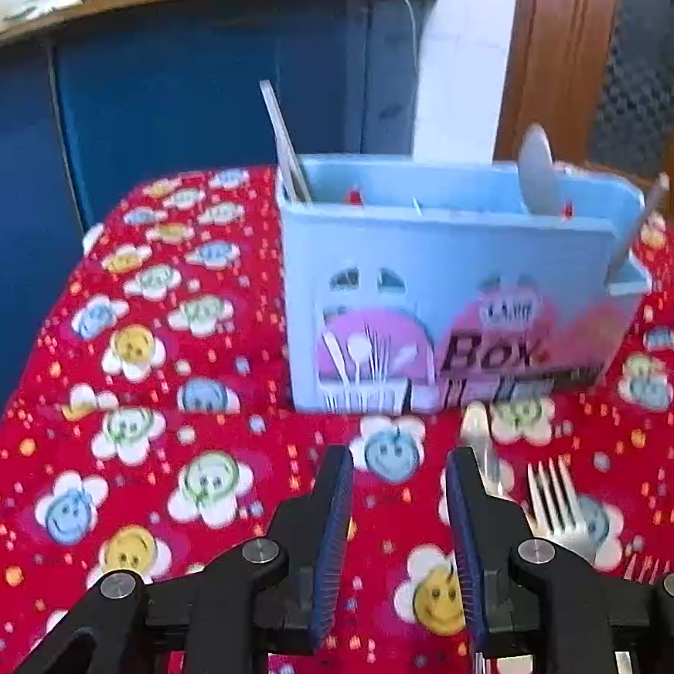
Input: Roughly how far is the light blue utensil box seen at column 429, row 297 from the fork seen at column 553, row 496 in the actual scene?
Output: Approximately 10.9cm.
Input: The light blue utensil box width?
Output: Approximately 12.2cm.
Input: Give the depth of the light blue utensil box relative to the camera.
Output: Approximately 20.0cm.
Input: What's the distance from my viewpoint to the fork seen at column 553, row 496?
Output: Approximately 20.7cm.
